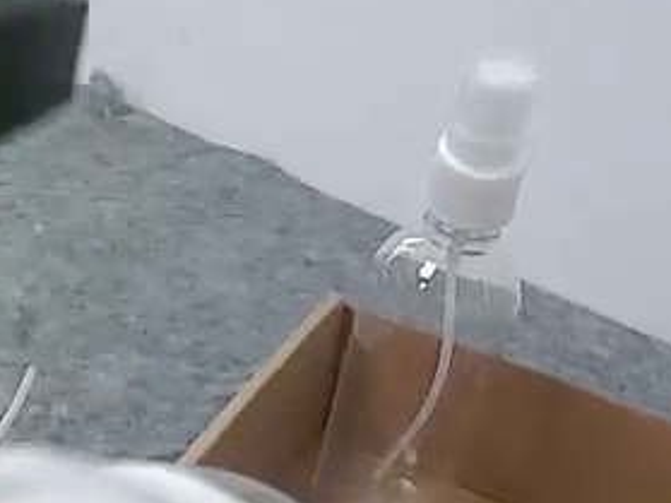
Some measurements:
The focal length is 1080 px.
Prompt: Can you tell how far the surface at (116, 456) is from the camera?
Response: 33.3 cm.

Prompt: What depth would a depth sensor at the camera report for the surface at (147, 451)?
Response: 33.9 cm.

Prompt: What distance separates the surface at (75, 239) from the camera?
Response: 45.2 cm.

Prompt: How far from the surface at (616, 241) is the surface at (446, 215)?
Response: 23.1 cm.

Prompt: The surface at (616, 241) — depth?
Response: 48.9 cm.

